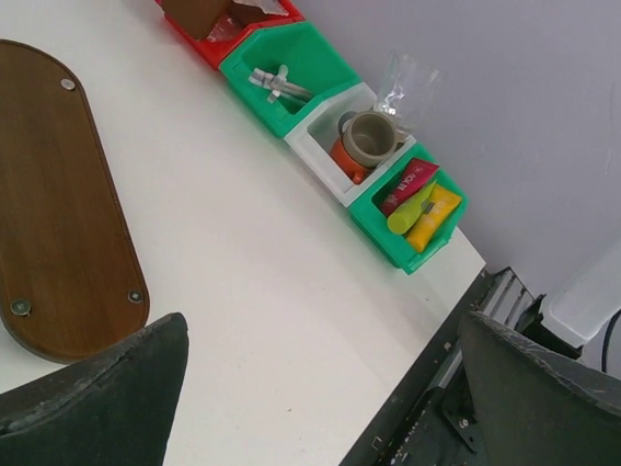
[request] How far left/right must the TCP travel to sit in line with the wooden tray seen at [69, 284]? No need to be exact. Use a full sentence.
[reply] The lateral move that lines the hand up with the wooden tray seen at [69, 284] is 7 in to the left.
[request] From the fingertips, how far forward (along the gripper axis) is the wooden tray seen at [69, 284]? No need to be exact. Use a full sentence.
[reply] In the pointing direction, the distance still to close between the jaws and the wooden tray seen at [69, 284] is 5 in.
